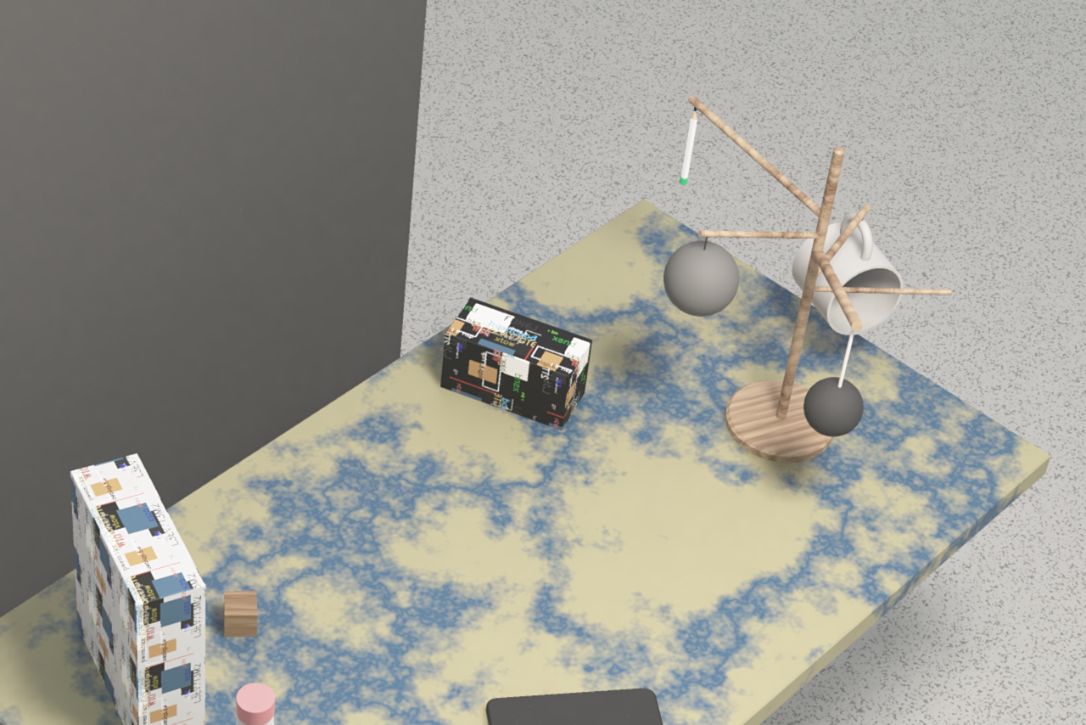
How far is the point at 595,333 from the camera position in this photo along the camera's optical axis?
2.689 meters

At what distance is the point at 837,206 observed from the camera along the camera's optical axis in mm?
3870

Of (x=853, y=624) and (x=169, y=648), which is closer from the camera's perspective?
(x=169, y=648)

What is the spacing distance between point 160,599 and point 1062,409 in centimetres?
182.8

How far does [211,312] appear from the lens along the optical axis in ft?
9.778

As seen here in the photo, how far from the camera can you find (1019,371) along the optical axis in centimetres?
363.0

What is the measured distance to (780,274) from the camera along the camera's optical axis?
12.266 feet

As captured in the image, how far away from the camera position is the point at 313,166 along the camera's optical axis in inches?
117.45

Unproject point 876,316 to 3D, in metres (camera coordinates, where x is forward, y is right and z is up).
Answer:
(2.632, 0.348, 0.048)

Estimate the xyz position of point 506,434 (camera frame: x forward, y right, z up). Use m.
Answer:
(2.564, -0.037, -0.073)

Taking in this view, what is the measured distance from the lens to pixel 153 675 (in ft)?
7.057

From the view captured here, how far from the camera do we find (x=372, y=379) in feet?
8.546

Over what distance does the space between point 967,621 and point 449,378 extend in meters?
0.985

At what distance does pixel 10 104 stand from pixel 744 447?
32.15 inches

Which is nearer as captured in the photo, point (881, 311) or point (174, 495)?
point (881, 311)

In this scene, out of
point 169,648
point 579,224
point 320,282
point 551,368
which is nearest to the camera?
point 169,648

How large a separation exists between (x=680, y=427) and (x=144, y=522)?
0.659m
